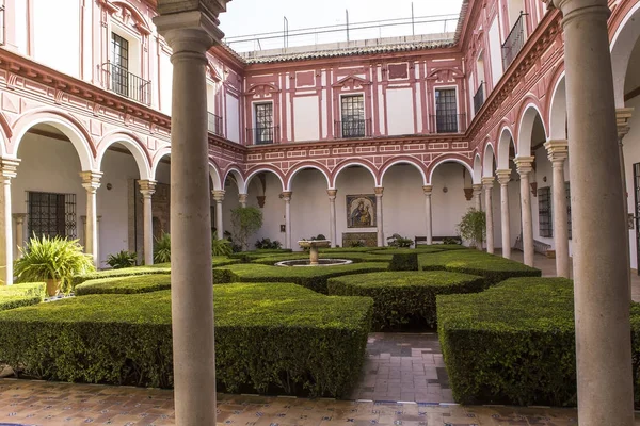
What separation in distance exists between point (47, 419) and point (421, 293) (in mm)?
4741

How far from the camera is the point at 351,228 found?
74.2ft

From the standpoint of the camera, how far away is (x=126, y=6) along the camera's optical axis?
1332 cm

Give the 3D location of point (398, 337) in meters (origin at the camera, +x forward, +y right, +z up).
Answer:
(6.30, 1.12, -1.78)

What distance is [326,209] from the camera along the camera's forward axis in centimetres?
2327

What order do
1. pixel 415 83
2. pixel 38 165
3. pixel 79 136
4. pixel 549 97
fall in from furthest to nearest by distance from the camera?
pixel 415 83
pixel 38 165
pixel 79 136
pixel 549 97

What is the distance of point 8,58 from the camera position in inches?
358

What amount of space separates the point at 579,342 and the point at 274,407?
244 cm

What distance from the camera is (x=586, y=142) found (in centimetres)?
238

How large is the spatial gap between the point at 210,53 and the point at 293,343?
16507 millimetres

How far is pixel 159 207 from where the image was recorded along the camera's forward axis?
19.3 metres

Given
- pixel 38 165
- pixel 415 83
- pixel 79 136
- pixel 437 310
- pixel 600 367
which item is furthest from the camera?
pixel 415 83

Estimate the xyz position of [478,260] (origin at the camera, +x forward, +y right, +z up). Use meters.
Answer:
(9.58, 3.45, -1.03)

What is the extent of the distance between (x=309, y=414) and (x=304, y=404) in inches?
9.1

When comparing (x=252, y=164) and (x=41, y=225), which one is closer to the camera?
(x=41, y=225)

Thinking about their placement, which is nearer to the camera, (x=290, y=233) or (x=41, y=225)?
(x=41, y=225)

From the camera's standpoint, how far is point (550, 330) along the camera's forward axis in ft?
11.5

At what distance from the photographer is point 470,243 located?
67.6 feet

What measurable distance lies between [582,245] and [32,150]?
15291 millimetres

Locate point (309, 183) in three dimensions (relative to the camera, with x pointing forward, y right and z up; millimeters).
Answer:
(23406, -539, 1559)

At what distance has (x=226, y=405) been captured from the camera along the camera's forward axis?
382cm

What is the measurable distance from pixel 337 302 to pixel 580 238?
3.00 metres

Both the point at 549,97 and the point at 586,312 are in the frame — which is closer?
the point at 586,312
